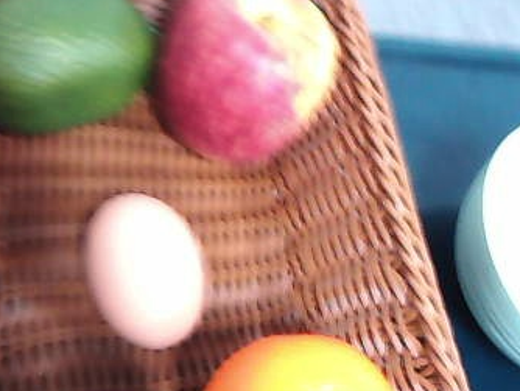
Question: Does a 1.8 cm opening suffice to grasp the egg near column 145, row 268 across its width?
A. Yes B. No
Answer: B

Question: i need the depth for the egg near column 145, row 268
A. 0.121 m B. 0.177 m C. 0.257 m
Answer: C

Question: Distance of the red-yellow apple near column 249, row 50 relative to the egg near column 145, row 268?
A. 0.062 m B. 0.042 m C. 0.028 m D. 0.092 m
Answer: D

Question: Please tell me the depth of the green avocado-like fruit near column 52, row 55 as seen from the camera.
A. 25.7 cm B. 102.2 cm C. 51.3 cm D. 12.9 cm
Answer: A

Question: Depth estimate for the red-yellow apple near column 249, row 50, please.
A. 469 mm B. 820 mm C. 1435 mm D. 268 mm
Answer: D

